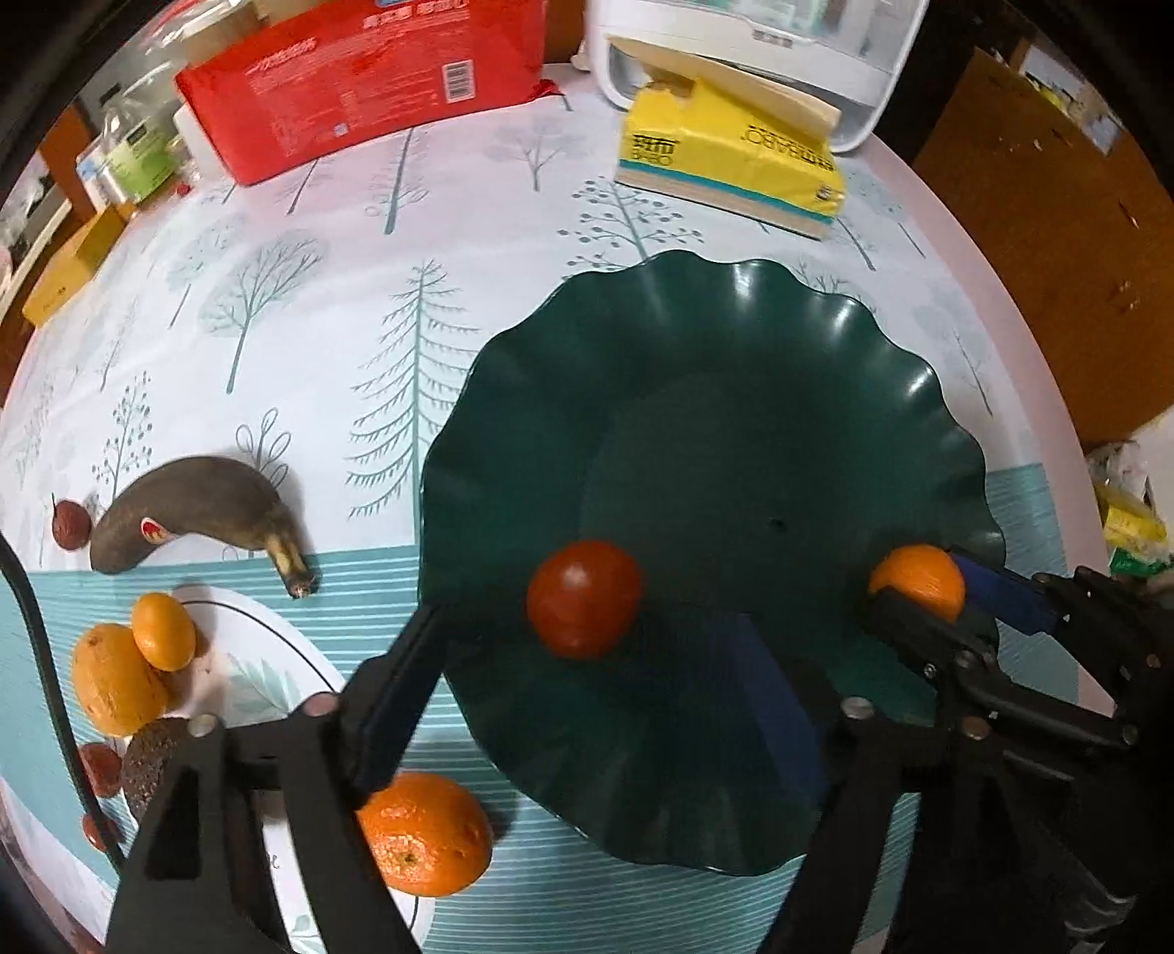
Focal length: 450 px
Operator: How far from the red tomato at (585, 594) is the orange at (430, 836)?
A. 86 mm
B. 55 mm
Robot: A. 86 mm
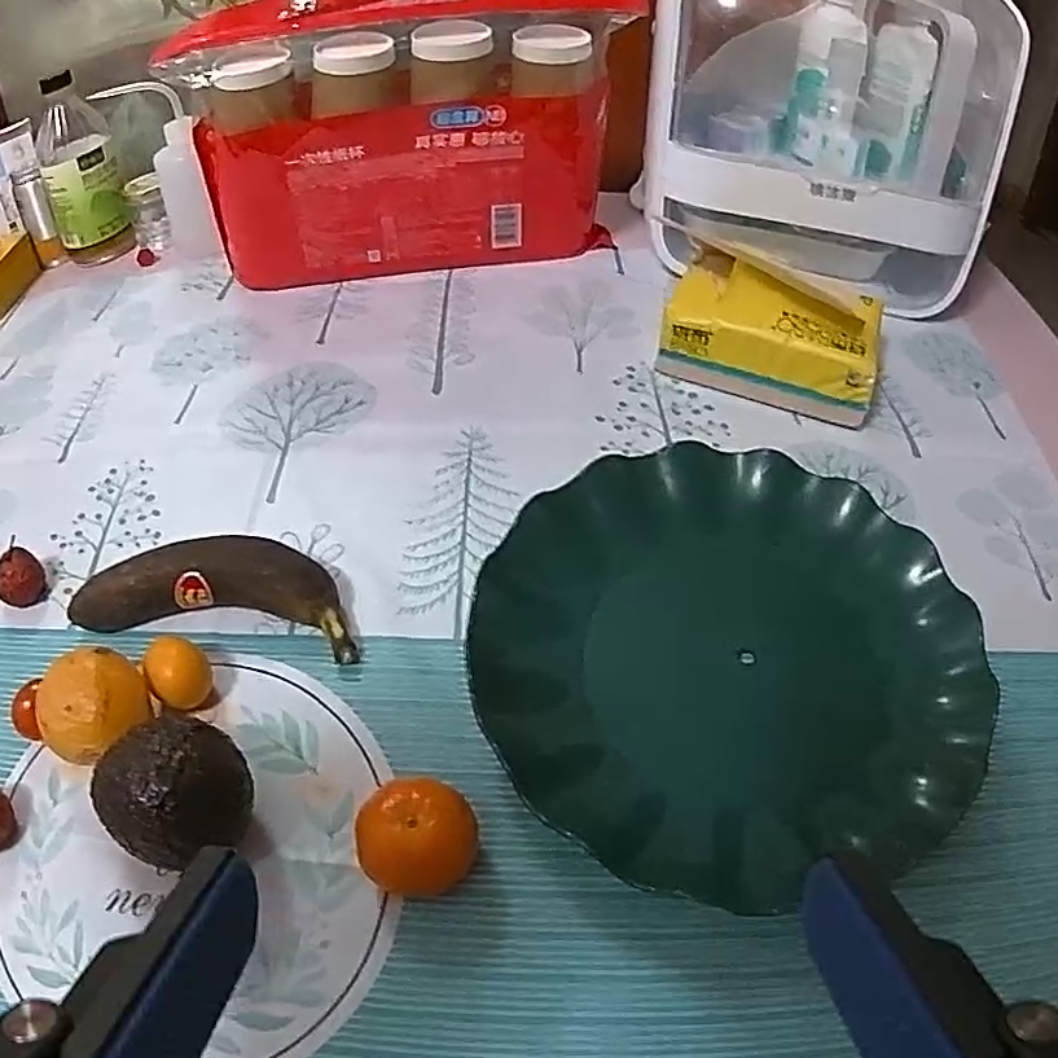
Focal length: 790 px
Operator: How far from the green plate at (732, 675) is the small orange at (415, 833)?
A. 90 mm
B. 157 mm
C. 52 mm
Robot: B. 157 mm
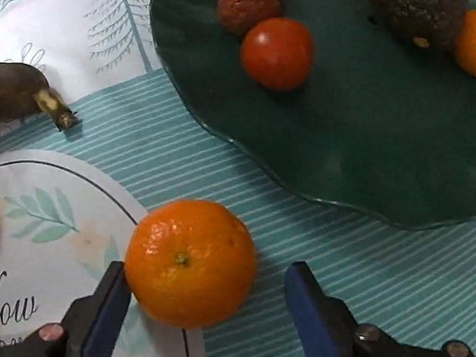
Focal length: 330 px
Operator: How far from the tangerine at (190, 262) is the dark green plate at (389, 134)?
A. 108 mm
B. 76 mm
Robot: A. 108 mm
